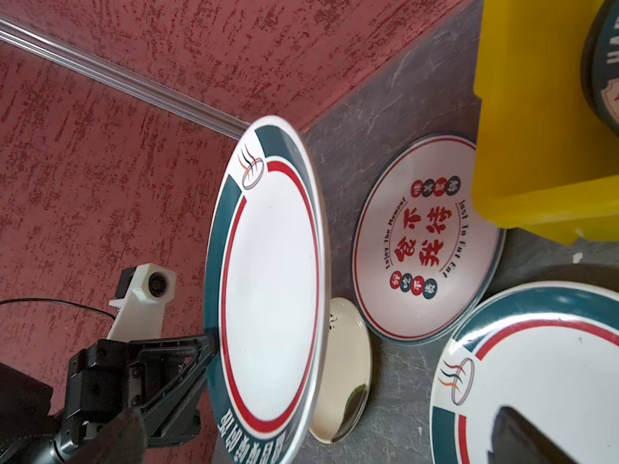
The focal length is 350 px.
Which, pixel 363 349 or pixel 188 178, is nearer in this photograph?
pixel 363 349

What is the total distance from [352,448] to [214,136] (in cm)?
70.3

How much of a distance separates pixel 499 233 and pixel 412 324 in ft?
0.38

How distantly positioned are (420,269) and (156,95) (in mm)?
699

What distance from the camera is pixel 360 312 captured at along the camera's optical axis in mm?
394

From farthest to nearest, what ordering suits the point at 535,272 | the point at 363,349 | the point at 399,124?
1. the point at 399,124
2. the point at 363,349
3. the point at 535,272

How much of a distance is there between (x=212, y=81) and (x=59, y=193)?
0.37m

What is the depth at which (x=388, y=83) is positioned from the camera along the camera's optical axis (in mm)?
510

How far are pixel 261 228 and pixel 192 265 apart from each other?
0.63 m

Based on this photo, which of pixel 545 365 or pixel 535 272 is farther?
pixel 535 272

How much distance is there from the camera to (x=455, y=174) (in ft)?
1.11

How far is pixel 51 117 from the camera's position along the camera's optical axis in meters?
0.71

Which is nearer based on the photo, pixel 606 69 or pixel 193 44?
pixel 606 69

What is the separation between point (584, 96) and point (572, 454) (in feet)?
0.69

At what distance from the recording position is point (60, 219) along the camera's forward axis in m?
0.70

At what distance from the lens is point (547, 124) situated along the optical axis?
21.7 cm

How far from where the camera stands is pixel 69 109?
72.3 centimetres

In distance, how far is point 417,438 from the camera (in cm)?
30.9

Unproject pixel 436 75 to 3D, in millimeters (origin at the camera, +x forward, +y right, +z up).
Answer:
(418, 151, 175)

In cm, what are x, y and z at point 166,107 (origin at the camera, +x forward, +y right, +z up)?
(80.3, -32.4, 26.5)

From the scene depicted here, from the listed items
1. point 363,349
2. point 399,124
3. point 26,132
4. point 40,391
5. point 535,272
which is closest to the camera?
point 535,272

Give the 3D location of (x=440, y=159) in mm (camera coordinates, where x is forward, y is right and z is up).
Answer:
(354, 132, 68)

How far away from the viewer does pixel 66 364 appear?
68.0cm
